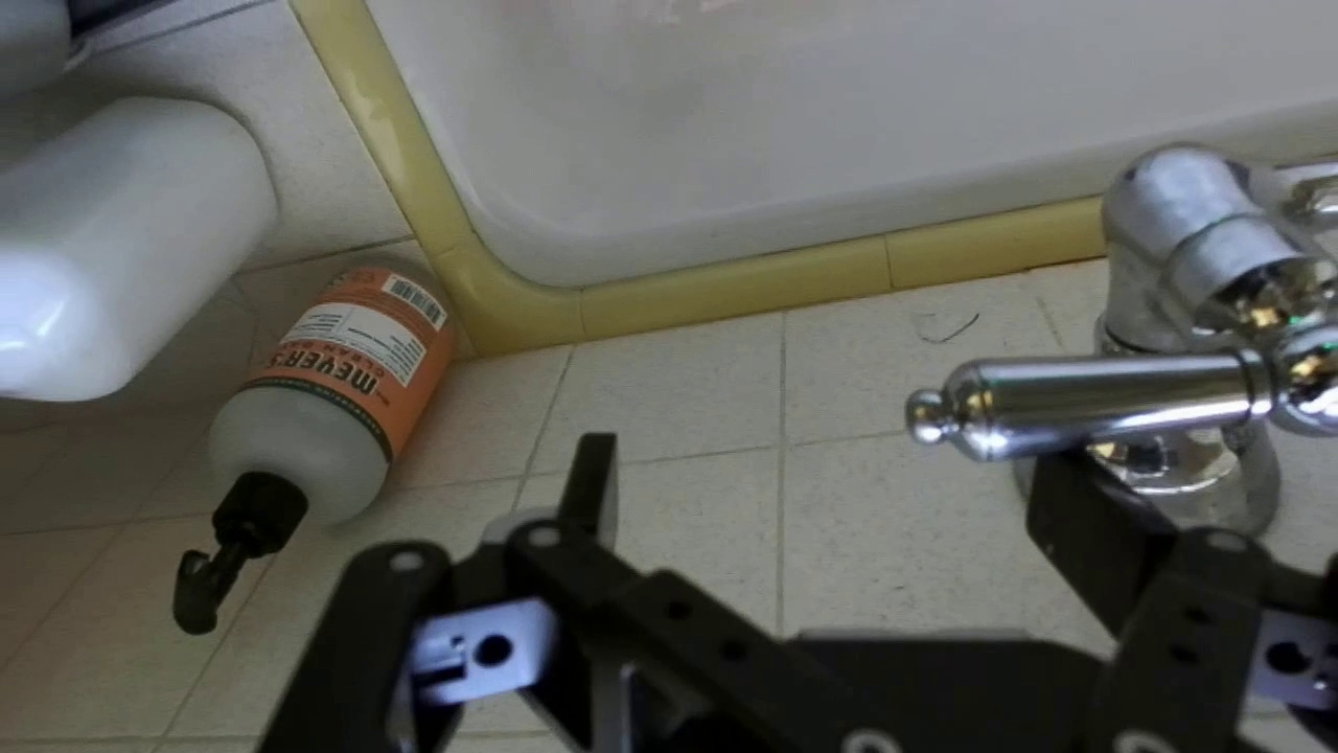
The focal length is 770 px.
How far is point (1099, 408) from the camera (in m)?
0.130
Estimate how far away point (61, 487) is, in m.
0.419
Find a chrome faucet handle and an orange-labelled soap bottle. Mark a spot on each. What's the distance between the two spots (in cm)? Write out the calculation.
Chrome faucet handle: at (1088, 408), depth ~ 13.0 cm
Orange-labelled soap bottle: at (345, 351), depth ~ 31.4 cm
Offset in the image plane ~ 20.6 cm
Depth offset = 31.4 - 13.0 = 18.4 cm
Distance = sqrt(offset in the image plane**2 + depth offset**2) = sqrt(20.6**2 + 18.4**2) = 27.6 cm
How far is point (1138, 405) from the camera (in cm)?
13.1
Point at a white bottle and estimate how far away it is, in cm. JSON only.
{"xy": [127, 246], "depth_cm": 26.9}
